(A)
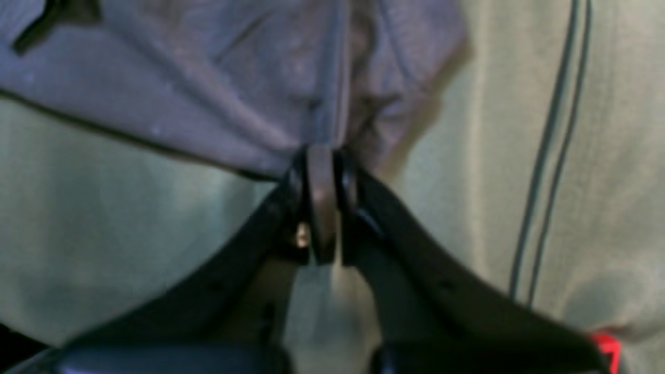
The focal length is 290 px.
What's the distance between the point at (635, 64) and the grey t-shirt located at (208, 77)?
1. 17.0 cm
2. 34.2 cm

1

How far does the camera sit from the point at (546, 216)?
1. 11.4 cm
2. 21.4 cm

1

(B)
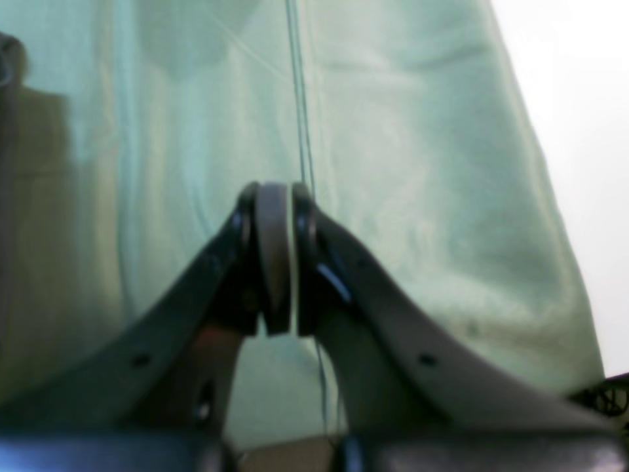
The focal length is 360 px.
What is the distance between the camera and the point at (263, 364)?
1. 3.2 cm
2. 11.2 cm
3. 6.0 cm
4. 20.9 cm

4

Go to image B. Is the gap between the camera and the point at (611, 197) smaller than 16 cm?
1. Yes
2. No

2

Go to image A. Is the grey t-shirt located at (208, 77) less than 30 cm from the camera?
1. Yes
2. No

1

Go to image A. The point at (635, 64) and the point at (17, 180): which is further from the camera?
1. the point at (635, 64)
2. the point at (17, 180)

2

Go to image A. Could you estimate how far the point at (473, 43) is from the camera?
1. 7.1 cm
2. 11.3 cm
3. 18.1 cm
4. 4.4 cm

2

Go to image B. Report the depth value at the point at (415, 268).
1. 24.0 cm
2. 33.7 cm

1

